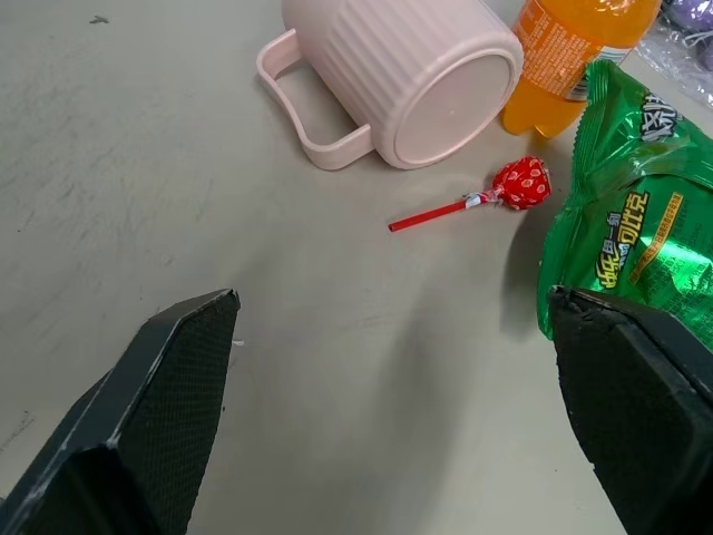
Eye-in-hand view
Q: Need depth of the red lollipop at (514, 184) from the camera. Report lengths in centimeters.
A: 20.9 cm
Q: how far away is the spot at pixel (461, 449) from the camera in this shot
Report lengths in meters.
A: 0.162 m
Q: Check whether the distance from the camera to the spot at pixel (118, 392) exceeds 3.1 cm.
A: yes
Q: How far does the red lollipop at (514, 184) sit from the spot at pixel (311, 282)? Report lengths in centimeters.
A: 10.8 cm
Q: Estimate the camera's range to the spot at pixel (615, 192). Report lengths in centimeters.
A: 17.4 cm
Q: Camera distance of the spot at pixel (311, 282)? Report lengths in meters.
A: 0.184 m
